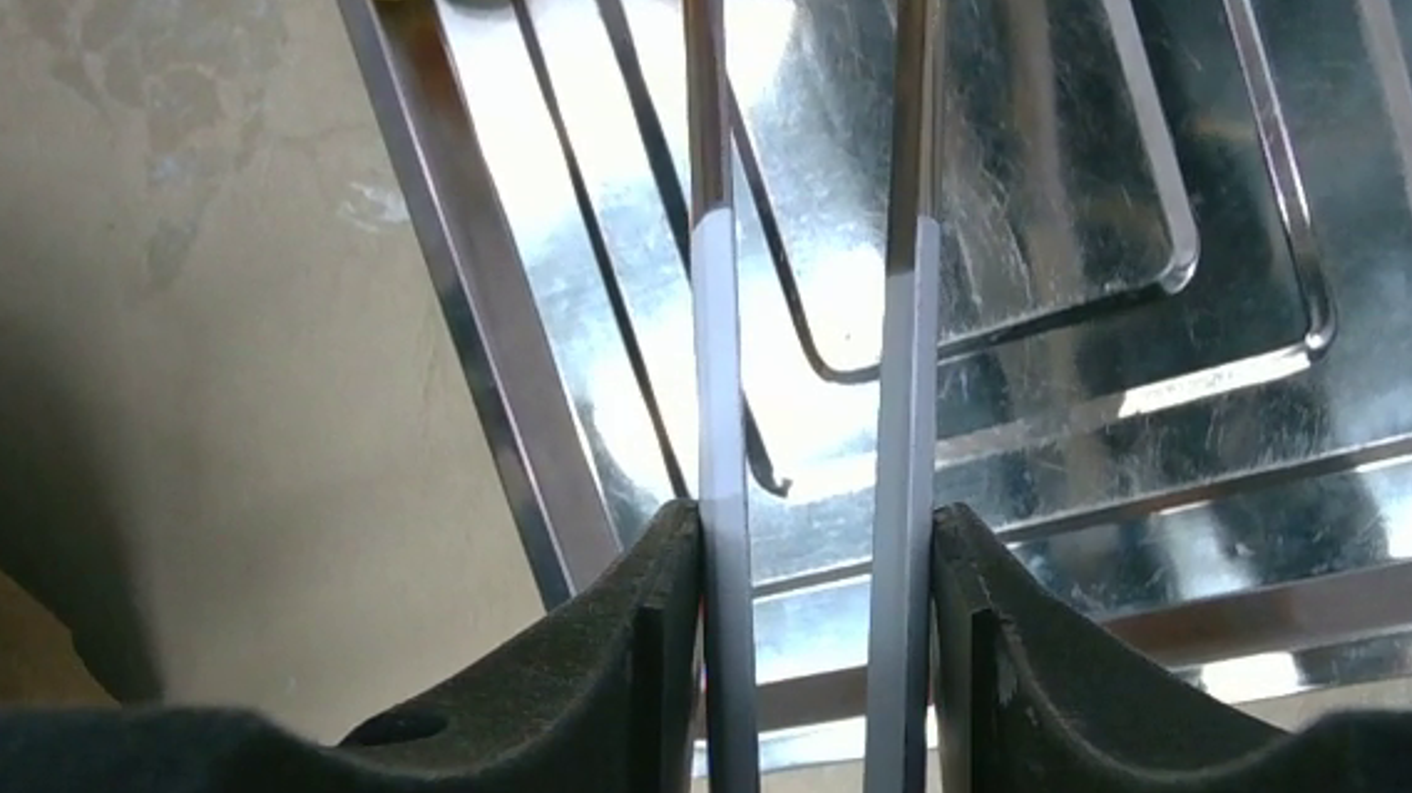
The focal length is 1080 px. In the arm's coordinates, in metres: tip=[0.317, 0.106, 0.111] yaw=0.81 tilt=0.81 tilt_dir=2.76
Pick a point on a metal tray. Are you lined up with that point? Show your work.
Metal tray: at (1358, 406)
Spot straight below the gripper: (980, 419)
Error right in the picture ≈ 0.077 m
Error up in the picture ≈ 0.007 m
Picture right, in the arm's axes = (cos(yaw), sin(yaw)) = (cos(0.81), sin(0.81)) = (0.689, 0.724)
Picture up, in the arm's axes = (-sin(yaw), cos(yaw)) = (-0.724, 0.689)
Move = error right × picture right + error up × picture up = 0.077 × (0.689, 0.724) + 0.007 × (-0.724, 0.689) = (0.048, 0.061) m
Target = tip + move = (0.317, 0.106) + (0.048, 0.061) = (0.365, 0.167) m
Distance to move = √(0.048² + 0.061²) = 0.078 m
Lined up (within 0.02 m)? 0.078 ≥ 0.02, so no
